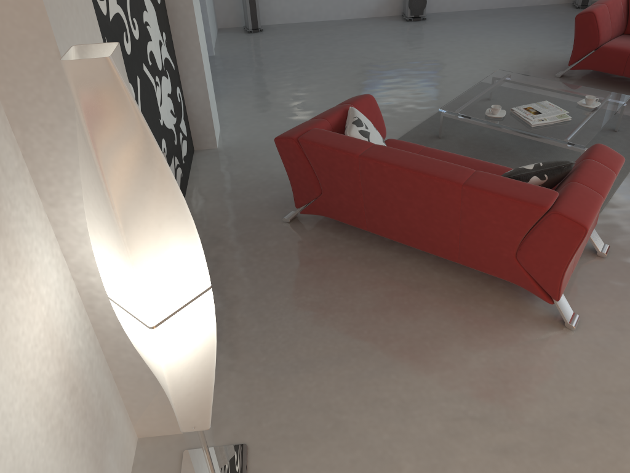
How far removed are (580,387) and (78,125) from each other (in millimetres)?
2412

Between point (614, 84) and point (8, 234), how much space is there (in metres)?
5.70

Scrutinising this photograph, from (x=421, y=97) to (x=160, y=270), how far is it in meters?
4.44

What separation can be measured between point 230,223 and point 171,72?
47.6 inches

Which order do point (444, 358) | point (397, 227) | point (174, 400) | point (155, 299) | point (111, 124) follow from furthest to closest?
point (397, 227) > point (444, 358) > point (174, 400) > point (155, 299) > point (111, 124)

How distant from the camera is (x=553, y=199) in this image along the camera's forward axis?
253 cm

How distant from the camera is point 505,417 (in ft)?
8.06

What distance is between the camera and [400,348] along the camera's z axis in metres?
2.81

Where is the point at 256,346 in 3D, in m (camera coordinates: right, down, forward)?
(-0.31, 0.58, 2.86)

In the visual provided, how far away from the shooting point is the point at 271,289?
3.22 m

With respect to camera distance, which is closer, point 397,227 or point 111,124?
point 111,124

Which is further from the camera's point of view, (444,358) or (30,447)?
(444,358)

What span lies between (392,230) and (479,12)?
19.1 feet

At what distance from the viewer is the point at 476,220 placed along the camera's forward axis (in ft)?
9.07

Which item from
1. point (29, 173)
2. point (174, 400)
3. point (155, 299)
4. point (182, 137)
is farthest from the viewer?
point (182, 137)

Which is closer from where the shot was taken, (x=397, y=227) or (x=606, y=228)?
(x=397, y=227)

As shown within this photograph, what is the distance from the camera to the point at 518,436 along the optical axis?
2.38 metres

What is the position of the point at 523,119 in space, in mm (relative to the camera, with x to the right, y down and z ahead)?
(1605, -903, 4204)

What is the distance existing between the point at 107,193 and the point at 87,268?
66 centimetres

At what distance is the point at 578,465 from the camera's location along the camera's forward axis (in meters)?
2.26

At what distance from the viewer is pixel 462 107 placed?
4.45 m

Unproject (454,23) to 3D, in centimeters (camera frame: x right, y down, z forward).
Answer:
(189, -288, 736)

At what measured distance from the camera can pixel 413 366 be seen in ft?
8.89
